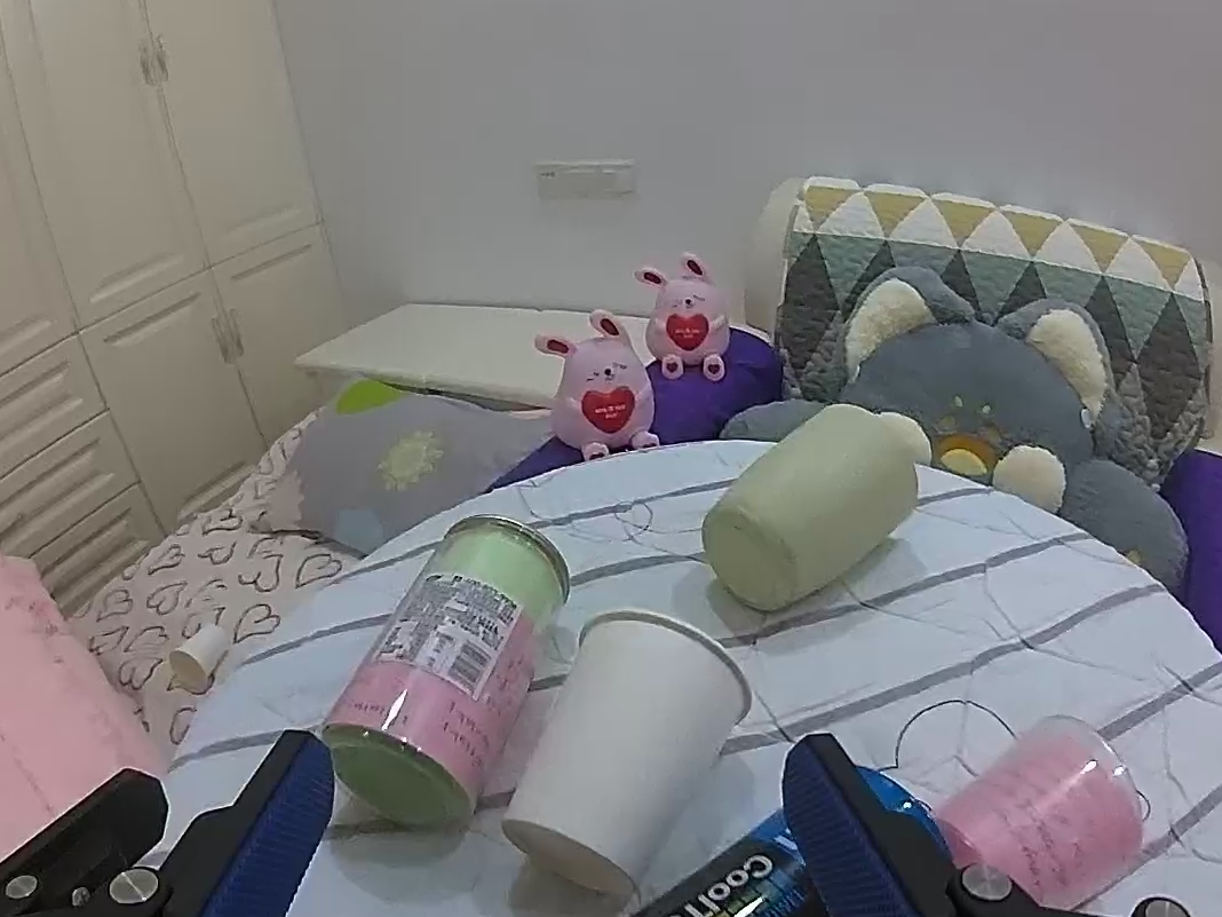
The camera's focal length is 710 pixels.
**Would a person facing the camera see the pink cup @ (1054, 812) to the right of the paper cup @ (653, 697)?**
no

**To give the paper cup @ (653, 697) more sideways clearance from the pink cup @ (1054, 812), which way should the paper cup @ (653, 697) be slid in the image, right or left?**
left

